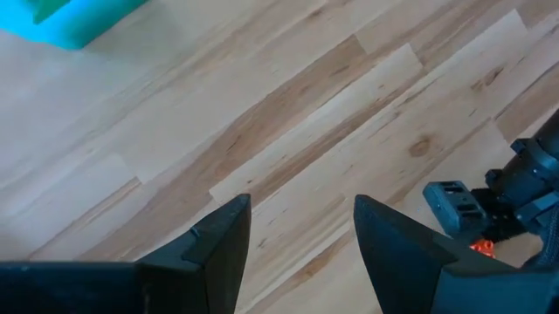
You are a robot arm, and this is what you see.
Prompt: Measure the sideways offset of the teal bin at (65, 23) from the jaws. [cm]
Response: 18.5 cm to the left to line up with the teal bin.

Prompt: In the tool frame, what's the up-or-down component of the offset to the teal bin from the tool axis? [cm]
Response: Just 8.2 cm up.

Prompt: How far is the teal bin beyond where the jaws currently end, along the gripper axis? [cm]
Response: 15.2 cm in the pointing direction.

